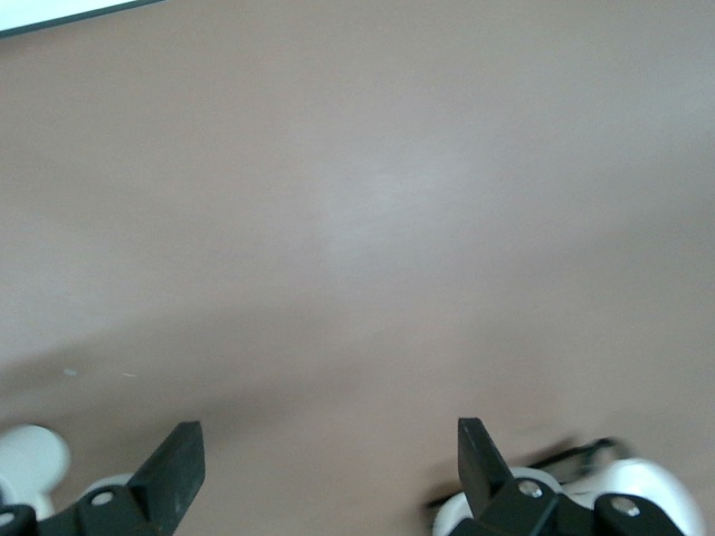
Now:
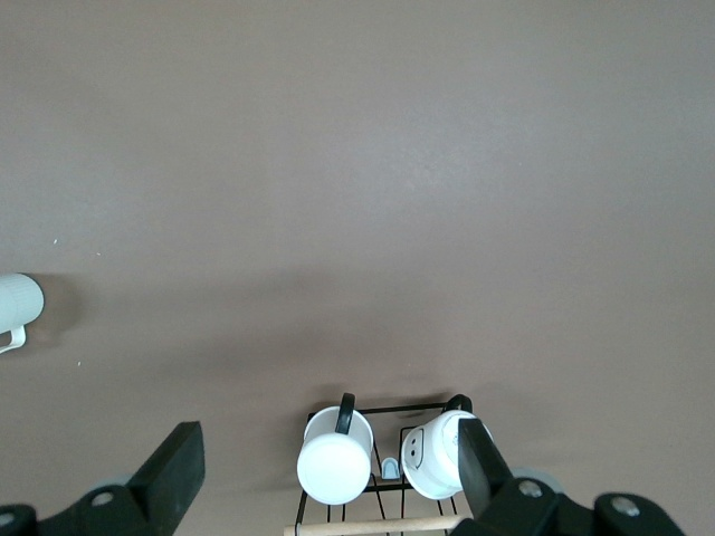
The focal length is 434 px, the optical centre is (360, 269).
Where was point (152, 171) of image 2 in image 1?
[181, 259]
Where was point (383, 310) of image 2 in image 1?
[483, 361]
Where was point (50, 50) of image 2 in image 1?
[29, 140]
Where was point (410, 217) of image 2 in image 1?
[491, 248]
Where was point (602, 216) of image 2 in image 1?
[685, 203]
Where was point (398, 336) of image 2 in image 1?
[505, 386]
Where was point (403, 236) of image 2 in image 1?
[488, 271]
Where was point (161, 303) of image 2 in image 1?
[219, 417]
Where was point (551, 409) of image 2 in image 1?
[684, 425]
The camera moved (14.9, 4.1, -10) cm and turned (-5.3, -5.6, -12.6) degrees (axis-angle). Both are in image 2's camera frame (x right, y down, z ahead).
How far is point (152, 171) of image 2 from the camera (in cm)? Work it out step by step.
Match in image 1: (181, 259)
Lens distortion: small
Corrected for the turn = (181, 259) rotated by (5.3, 5.6, 12.6) degrees = (238, 186)
Disparity in x = 238 - 152 = 86 px
Pixels from centre = 238 - 360 = -122 px
Depth = (focal length × move right - pixels from centre × move ahead) / disparity = (434 × 14.9 - (-122) × (-10)) / 86 = (6466.6 - 1220) / 86 = 5246.6 / 86 = 61.0 cm
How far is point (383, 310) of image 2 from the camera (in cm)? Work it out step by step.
Match in image 1: (483, 361)
Lens distortion: small
Corrected for the turn = (483, 361) rotated by (5.3, 5.6, 12.6) degrees = (508, 352)
Disparity in x = 508 - 383 = 125 px
Pixels from centre = 508 - 360 = 148 px
Depth = (focal length × move right - pixels from centre × move ahead) / disparity = (434 × 14.9 - 148 × (-10)) / 125 = (6466.6 - (-1480)) / 125 = 7946.6 / 125 = 63.6 cm
